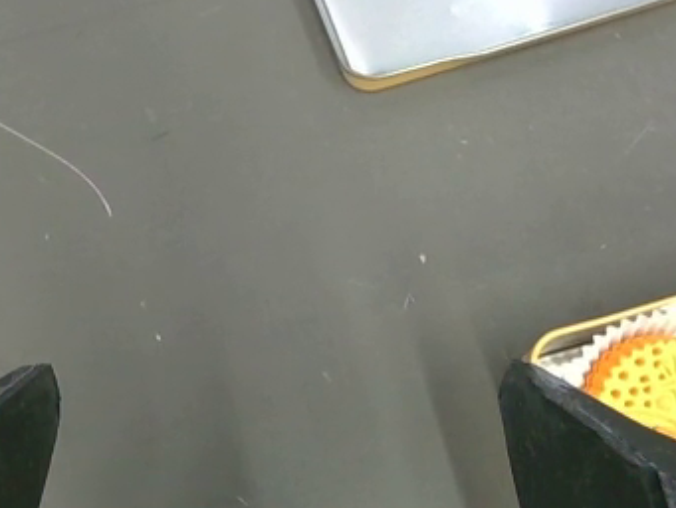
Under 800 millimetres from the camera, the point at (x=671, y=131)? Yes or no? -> Yes
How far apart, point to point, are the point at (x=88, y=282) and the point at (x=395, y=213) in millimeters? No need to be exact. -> 124 millimetres
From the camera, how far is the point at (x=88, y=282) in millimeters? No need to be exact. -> 299 millimetres
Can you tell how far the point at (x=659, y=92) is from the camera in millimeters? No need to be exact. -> 323 millimetres
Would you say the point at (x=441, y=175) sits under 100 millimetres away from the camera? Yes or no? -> No
